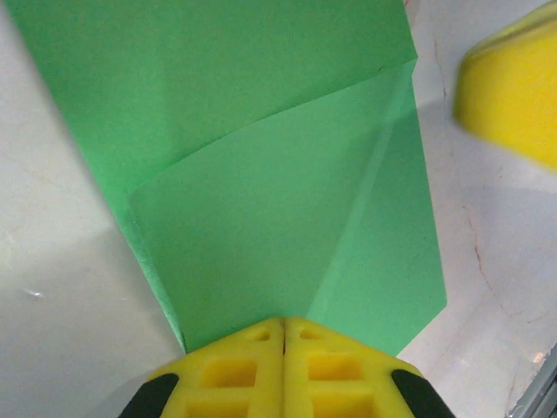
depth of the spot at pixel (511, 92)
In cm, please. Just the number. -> 6.1
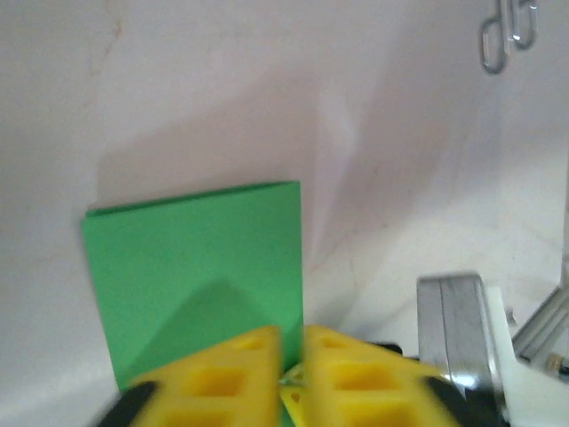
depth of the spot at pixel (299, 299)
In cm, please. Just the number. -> 20.4
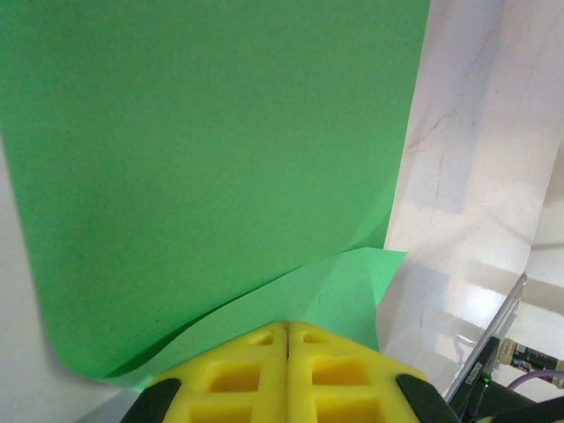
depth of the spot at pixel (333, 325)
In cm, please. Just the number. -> 11.2
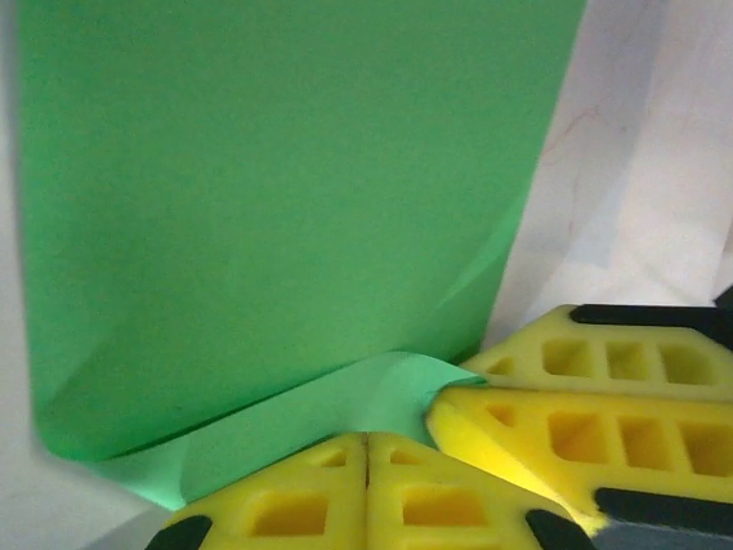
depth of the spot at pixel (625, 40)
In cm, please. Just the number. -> 15.5
